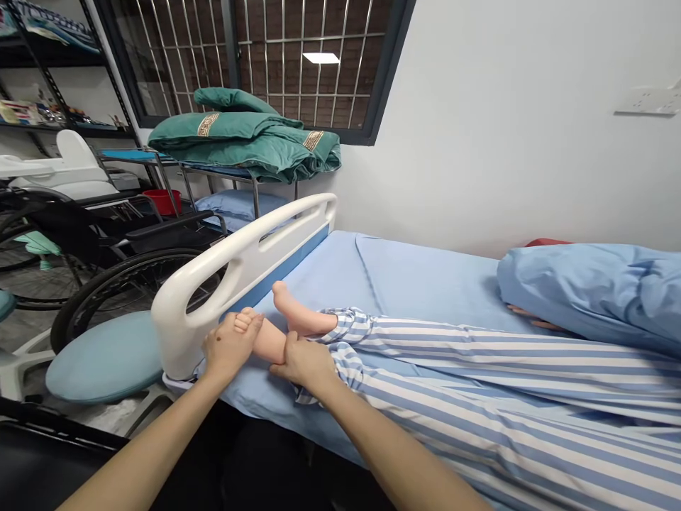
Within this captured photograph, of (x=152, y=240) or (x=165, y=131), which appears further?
(x=165, y=131)

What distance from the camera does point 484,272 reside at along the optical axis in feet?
3.039

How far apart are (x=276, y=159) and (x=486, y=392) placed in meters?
1.075

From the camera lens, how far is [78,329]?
0.525 metres

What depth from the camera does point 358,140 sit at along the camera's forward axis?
1200 mm

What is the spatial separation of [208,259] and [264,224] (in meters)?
0.168

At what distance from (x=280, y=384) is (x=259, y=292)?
0.249 meters

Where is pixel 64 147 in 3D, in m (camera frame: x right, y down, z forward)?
(-1.344, -0.693, 0.893)

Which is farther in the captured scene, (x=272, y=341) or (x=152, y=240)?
(x=152, y=240)

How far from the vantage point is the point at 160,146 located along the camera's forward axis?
1.029 m

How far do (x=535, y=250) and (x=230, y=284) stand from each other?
824 millimetres

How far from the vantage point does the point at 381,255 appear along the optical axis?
89.0cm

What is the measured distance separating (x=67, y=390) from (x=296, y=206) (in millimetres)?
729

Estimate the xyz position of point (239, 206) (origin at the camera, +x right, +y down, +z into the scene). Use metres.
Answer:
(-0.633, -0.400, 1.287)

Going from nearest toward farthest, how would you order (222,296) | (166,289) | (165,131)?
(166,289), (222,296), (165,131)

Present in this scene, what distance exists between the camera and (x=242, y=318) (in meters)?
0.348

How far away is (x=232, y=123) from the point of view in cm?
86.0

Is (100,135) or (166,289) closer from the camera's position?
(166,289)

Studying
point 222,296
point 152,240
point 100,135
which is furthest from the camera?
point 100,135

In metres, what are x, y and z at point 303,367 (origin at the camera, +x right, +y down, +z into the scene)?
(-0.061, 0.236, 0.348)

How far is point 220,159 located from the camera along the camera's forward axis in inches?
38.40

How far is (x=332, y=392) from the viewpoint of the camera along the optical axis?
1.003 ft

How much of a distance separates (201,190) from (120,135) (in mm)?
710
